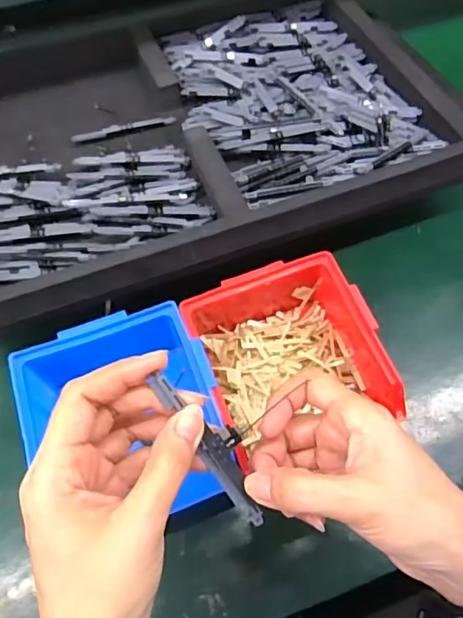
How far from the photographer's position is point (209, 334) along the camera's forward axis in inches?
16.44

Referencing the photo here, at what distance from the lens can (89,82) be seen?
0.539 metres

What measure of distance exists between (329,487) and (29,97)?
479 millimetres

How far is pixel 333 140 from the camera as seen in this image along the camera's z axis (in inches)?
17.81

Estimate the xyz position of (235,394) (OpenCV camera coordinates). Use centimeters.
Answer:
(0.3, 6.3, 37.0)

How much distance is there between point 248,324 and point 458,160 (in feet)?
0.711

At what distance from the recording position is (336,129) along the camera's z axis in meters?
0.459

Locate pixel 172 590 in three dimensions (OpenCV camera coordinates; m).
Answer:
(-0.039, 0.190, 0.338)

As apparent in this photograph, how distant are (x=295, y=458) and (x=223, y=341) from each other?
0.483 ft

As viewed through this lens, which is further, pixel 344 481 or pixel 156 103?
pixel 156 103

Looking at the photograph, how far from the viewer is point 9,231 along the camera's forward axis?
1.371ft

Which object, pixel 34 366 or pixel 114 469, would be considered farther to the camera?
pixel 34 366

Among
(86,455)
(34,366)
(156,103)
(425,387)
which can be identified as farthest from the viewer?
(156,103)

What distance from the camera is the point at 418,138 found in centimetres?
44.3

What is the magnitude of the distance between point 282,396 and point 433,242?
0.277 metres

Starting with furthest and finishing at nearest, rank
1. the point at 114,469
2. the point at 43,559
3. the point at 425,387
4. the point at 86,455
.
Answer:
the point at 425,387, the point at 114,469, the point at 86,455, the point at 43,559

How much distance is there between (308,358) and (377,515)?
163 mm

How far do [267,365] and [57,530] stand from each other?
20.6 centimetres

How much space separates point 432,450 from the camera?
15.01 inches

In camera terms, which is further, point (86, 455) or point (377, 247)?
point (377, 247)

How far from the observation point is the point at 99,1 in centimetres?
68.7

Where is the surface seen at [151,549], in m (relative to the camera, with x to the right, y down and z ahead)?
(-0.033, 0.101, 0.211)

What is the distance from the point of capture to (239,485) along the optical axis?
0.250 metres
